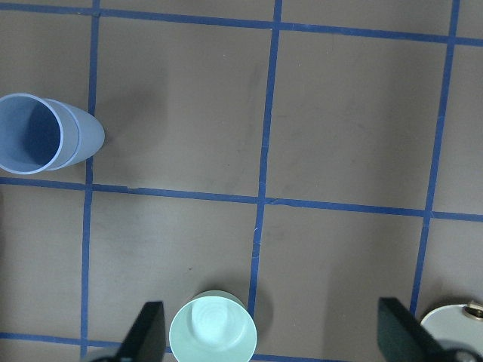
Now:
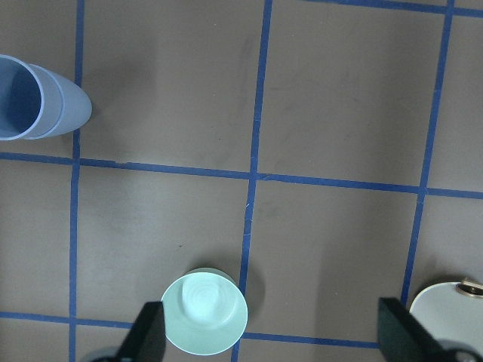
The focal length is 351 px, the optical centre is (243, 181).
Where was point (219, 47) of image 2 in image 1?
[228, 76]
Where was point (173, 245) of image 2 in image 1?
[183, 268]
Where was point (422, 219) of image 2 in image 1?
[427, 242]
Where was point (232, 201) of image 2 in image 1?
[241, 225]
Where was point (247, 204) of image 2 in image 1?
[256, 227]
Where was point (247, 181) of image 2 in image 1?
[255, 205]
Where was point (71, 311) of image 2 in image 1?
[82, 332]
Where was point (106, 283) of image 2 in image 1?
[116, 306]
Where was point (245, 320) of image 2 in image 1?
[254, 341]
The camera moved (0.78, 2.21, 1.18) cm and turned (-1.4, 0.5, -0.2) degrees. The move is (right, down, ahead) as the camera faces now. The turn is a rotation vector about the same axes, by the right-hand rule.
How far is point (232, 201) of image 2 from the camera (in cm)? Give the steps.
Match in image 1: (241, 225)
Lens distortion: small
Corrected for the turn = (241, 225) rotated by (1.4, -0.5, 0.2) degrees = (238, 216)
Disparity in y = 216 - 201 = 15 px
Pixels from centre = 216 - 181 = 35 px
Depth = (focal length · move down - pixels from centre · move ahead) / disparity = (351 · 2.21 - 35 · 1.18) / 15 = (775.71 - 41.3) / 15 = 734.41 / 15 = 49.0 cm
